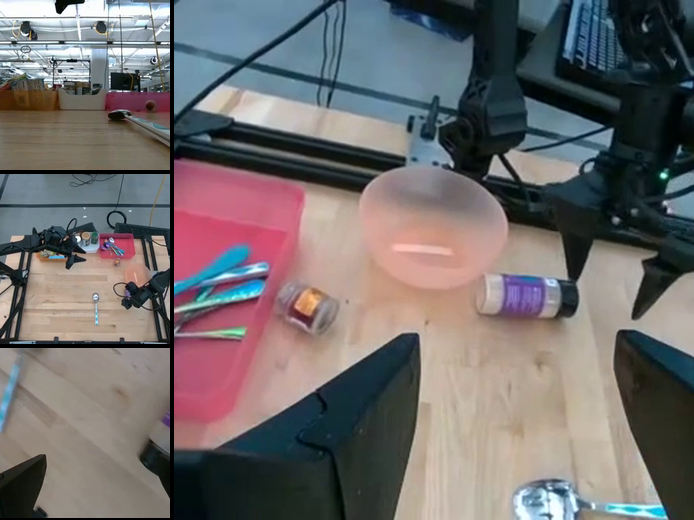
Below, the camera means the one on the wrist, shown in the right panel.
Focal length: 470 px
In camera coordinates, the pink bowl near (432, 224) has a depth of 59.9 centimetres.
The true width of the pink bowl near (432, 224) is 17.2 centimetres.
